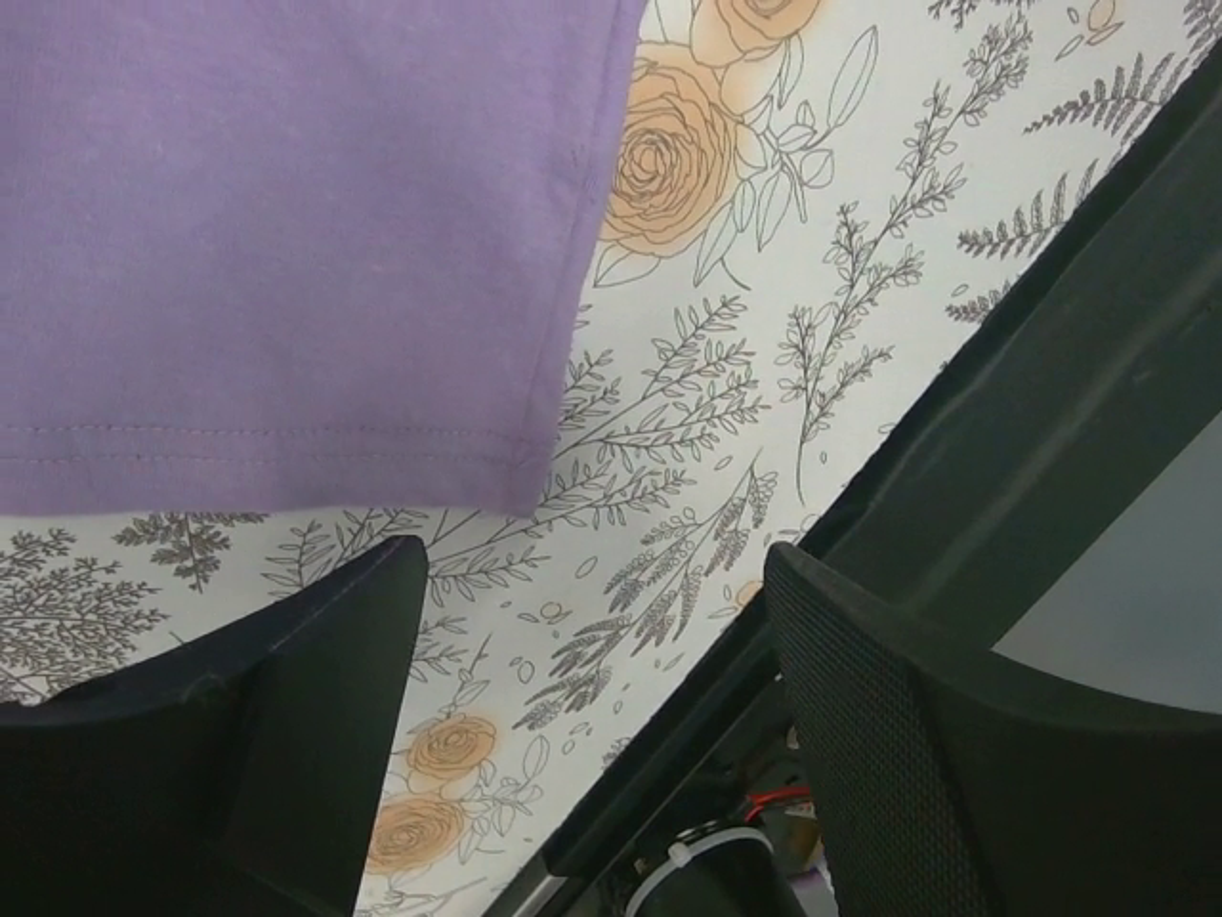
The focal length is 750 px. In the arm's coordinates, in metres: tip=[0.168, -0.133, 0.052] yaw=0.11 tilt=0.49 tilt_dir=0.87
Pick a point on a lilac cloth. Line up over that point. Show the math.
Lilac cloth: at (298, 228)
Going straight down, the gripper lands at: (534, 463)
Gap right in the picture ≈ -0.043 m
Gap up in the picture ≈ 0.058 m
Picture right, in the arm's axes = (cos(yaw), sin(yaw)) = (cos(0.11), sin(0.11)) = (0.994, 0.110)
Picture up, in the arm's axes = (-sin(yaw), cos(yaw)) = (-0.110, 0.994)
Move = gap right × picture right + gap up × picture up = -0.043 × (0.994, 0.110) + 0.058 × (-0.110, 0.994) = (-0.049, 0.053) m
Goal = tip + move = (0.168, -0.133) + (-0.049, 0.053) = (0.119, -0.080) m
Length of the move = √((-0.049)² + 0.053²) = 0.072 m
Lined up already (within 0.02 m)? 0.072 ≥ 0.02, so no
